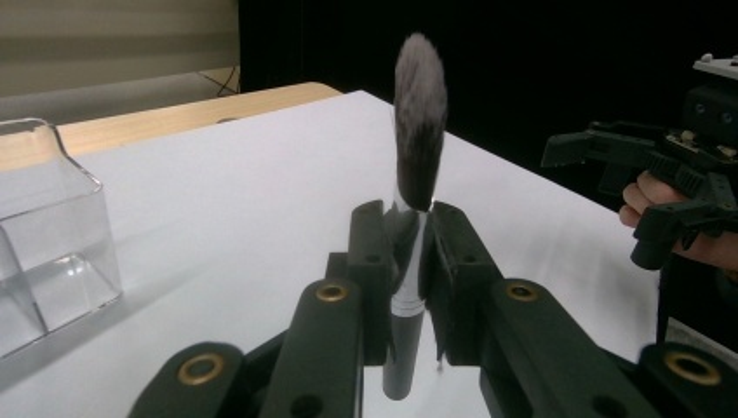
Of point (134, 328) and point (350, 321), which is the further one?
point (134, 328)

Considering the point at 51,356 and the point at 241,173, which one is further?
the point at 241,173

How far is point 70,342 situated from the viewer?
21.3 centimetres

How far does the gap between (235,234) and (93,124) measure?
0.264 m

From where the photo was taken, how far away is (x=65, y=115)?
1.405m

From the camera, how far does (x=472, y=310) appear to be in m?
0.075

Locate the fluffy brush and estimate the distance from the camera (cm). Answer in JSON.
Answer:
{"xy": [420, 122], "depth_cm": 6.7}

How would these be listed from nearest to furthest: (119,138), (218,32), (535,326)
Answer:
1. (535,326)
2. (119,138)
3. (218,32)

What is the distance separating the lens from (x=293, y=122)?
0.504 meters

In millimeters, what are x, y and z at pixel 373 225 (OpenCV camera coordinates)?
(1, 4, 90)

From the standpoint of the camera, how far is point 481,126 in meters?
1.079

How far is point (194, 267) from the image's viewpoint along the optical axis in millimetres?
275

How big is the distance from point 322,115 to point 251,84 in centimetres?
100.4

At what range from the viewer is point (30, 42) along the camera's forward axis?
1135 mm

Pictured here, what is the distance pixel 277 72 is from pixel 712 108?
1.407m

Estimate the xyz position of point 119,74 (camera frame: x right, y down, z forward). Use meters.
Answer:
(-0.930, -0.502, 1.391)

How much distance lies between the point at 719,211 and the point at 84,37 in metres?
1.640

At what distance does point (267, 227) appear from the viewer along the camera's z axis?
0.329 metres
